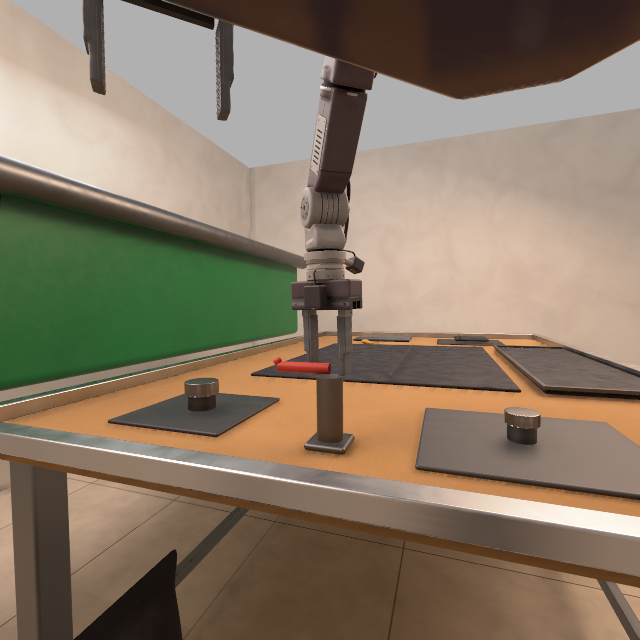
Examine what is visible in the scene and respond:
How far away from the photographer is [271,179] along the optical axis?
4.483 metres

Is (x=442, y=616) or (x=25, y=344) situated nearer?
(x=25, y=344)

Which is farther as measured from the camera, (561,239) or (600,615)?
(561,239)

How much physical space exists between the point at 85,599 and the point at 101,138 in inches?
109.21

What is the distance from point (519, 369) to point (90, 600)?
5.534 ft

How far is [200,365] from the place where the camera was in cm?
132.8

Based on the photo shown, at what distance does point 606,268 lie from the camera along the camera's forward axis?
3.390m

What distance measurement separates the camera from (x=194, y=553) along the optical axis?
3.865 feet

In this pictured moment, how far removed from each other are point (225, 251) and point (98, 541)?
148.4 cm

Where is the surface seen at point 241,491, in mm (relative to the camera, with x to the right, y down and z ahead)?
(-94, 204, 426)

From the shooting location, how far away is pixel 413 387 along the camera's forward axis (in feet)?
3.295

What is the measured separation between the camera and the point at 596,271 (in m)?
3.417

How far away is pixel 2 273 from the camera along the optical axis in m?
0.975

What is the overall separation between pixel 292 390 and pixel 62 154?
8.062ft

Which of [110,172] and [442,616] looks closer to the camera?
[442,616]

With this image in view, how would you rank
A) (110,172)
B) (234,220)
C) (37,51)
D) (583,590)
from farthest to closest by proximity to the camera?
(234,220) > (110,172) > (37,51) > (583,590)

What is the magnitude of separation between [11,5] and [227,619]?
10.762 feet

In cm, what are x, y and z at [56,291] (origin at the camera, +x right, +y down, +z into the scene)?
(-81.9, -8.9, 111.1)

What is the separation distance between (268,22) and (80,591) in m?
1.812

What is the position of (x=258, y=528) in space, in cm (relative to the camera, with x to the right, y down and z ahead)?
(-28.6, 96.9, 166.1)

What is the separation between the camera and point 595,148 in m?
3.379

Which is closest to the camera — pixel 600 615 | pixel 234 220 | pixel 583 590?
pixel 600 615

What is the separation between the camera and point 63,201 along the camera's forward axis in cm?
104.7
